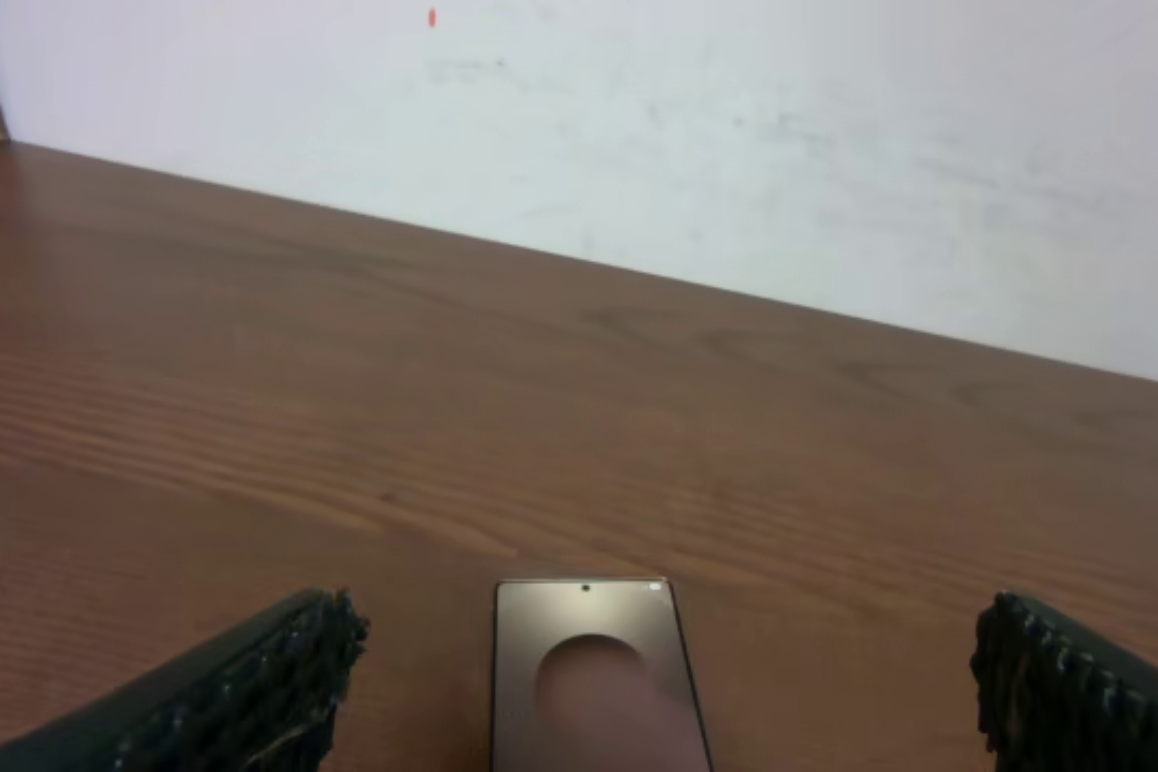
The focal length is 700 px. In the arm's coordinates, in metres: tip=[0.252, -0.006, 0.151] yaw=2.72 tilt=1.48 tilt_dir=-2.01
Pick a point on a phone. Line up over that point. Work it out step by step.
Phone: pixel (592, 689)
Where the gripper would land: below the picture
Error right in the picture ~ 0.006 m
Error up in the picture ~ 0.101 m
Picture right, in the arm's axes = (cos(yaw), sin(yaw)) = (cos(2.72), sin(2.72)) = (-0.912, 0.409)
Picture up, in the arm's axes = (-sin(yaw), cos(yaw)) = (-0.409, -0.912)
Move = error right * picture right + error up * picture up = 0.006 * (-0.912, 0.409) + 0.101 * (-0.409, -0.912) = (-0.047, -0.090) m
Target = tip + move = (0.252, -0.006) + (-0.047, -0.090) = (0.205, -0.096) m
Length of the move = sqrt((-0.047)**2 + (-0.090)**2) = 0.102 m
Lined up before the move (within 0.02 m)? 0.102 >= 0.02, so no
